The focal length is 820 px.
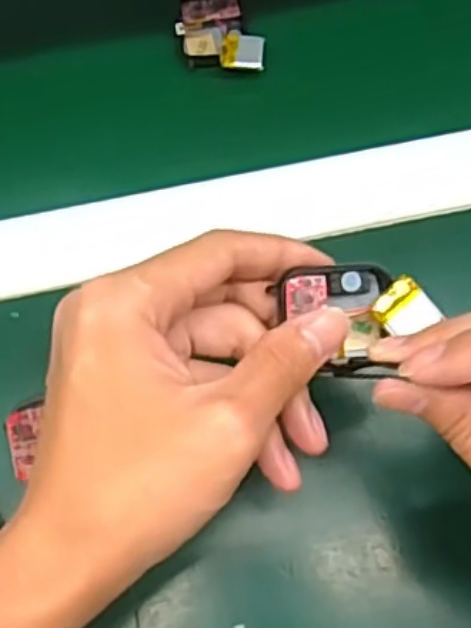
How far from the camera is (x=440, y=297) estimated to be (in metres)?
0.393

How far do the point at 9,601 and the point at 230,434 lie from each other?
0.264 ft

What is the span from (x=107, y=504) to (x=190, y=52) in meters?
0.266

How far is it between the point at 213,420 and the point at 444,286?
18.4cm

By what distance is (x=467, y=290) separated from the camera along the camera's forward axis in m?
0.391

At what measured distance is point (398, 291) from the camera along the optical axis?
0.299 meters

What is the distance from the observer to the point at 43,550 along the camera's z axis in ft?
0.821

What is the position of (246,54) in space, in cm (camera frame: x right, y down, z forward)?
(0.5, -13.3, 41.3)

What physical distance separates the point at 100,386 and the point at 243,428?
0.045 meters

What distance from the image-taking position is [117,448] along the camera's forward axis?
0.248 metres

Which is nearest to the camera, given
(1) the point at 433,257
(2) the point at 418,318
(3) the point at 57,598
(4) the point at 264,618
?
(3) the point at 57,598

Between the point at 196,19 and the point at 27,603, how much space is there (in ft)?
0.982

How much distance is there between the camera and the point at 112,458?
24.8 cm

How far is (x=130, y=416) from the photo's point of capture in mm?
249

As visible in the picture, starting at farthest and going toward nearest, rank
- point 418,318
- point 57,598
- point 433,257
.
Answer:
point 433,257, point 418,318, point 57,598

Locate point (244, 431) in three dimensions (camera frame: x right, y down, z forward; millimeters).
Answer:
(3, 35, 251)

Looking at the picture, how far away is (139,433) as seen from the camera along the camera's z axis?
24.8cm

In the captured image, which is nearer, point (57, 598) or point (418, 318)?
point (57, 598)

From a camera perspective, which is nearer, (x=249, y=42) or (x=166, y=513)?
(x=166, y=513)

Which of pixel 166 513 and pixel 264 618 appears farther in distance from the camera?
pixel 264 618

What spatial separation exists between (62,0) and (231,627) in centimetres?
114.1

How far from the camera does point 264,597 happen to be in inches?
13.33

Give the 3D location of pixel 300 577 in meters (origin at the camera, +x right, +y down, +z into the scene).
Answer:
(0.026, 0.106, 0.342)
